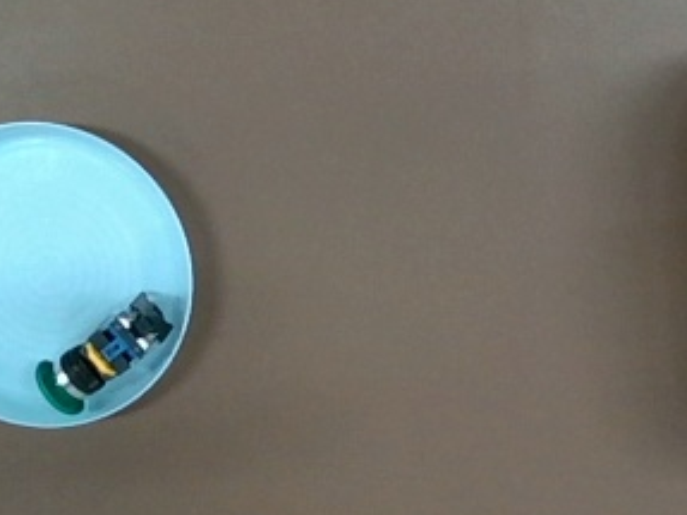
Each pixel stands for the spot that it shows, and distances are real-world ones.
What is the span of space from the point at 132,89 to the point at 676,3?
0.317 m

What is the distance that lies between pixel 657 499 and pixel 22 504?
0.398 metres

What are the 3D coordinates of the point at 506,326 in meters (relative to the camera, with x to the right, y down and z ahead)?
(0.098, 0.042, 0.557)

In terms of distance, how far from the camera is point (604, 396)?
1.838 feet

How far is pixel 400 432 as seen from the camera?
57.1cm

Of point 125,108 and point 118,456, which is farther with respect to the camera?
point 118,456

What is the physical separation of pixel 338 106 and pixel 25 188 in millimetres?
195

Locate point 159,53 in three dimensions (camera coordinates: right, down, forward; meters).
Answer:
(-0.108, -0.119, 0.542)

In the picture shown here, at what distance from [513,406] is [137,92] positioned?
293 mm

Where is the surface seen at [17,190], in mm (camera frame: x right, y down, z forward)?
(-196, -40, 558)

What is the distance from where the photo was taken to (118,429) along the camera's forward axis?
22.90 inches

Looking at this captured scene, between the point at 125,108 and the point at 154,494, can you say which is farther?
the point at 154,494

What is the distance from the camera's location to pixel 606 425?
563mm

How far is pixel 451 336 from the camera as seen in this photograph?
55.9 centimetres

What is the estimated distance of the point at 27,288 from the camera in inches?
22.40

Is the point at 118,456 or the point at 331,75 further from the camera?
the point at 118,456

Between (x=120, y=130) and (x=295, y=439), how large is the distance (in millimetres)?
215

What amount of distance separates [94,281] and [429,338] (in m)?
0.206

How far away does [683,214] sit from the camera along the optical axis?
0.540m

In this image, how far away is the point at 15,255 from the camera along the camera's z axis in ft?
1.856

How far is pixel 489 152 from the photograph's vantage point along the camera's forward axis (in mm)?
540
